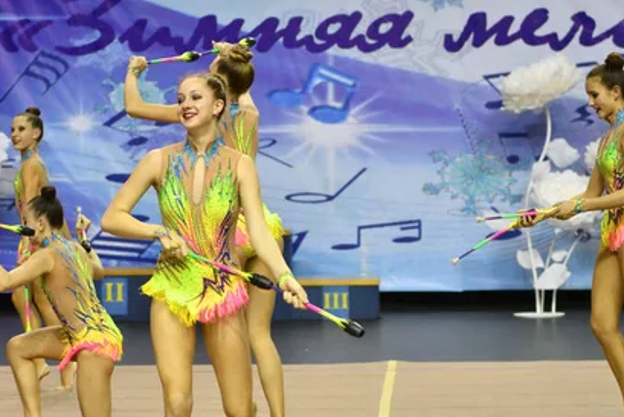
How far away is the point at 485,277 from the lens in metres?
17.9

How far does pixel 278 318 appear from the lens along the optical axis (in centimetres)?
1710

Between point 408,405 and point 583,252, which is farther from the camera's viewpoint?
point 583,252

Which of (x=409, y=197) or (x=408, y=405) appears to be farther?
(x=409, y=197)

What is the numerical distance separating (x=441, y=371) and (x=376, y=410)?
202 centimetres

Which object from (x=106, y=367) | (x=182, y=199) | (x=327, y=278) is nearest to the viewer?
(x=182, y=199)

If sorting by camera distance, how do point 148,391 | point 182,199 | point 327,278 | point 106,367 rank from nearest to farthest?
1. point 182,199
2. point 106,367
3. point 148,391
4. point 327,278

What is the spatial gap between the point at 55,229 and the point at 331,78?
8.56m

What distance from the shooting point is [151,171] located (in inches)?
266

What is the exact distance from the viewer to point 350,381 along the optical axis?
11486 mm

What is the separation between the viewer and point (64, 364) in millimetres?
9020

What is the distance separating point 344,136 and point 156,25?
1.65 m

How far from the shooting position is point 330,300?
16843mm

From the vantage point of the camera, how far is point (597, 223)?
17.3 m

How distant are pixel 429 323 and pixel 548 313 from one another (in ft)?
3.16

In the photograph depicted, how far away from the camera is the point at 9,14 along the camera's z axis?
17919 millimetres

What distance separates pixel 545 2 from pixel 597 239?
1815 mm

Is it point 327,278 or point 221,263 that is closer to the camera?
point 221,263

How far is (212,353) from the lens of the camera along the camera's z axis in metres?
6.83

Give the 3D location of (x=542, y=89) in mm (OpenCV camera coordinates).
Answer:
(1627, -841, 16639)

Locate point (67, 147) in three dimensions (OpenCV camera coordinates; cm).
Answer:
(-185, -46, 1783)

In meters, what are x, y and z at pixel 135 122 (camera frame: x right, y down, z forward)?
(-1.35, -0.65, 17.86)

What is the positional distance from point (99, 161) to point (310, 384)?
22.1 feet
